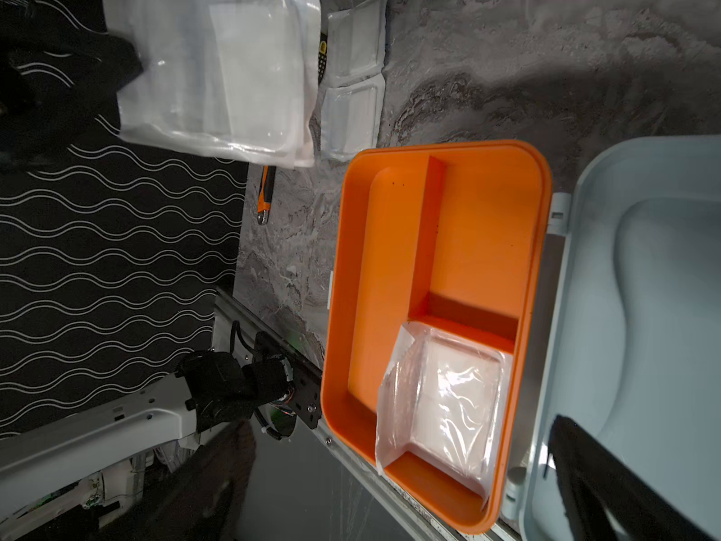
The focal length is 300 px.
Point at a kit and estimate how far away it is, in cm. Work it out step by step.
Pixel: (454, 398)
Edges: (427, 462), (467, 339)
Size in the image = √((467 - 427)² + (462 - 339)²) = 129 px
Real size ≈ 9.4 cm
Depth = focal length × real size / size in the image = 300 × 9.4 / 129 = 21.9 cm
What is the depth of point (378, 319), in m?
0.260
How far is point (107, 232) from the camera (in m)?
0.535
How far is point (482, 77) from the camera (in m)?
0.311
